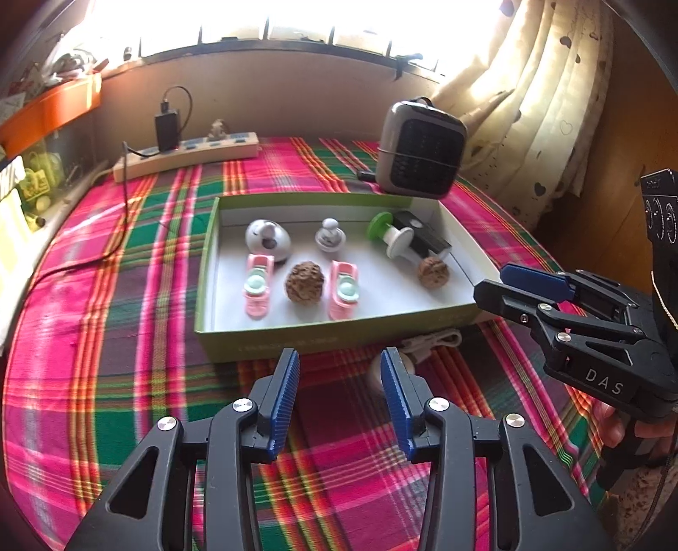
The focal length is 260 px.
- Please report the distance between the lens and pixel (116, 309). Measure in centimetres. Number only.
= 15.1
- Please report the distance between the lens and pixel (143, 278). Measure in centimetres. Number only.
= 17.6
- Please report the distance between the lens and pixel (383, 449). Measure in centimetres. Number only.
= 12.9
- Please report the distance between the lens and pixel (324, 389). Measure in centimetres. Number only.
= 14.9
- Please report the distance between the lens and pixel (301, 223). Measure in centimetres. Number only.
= 25.1
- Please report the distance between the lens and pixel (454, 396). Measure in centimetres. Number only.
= 15.7
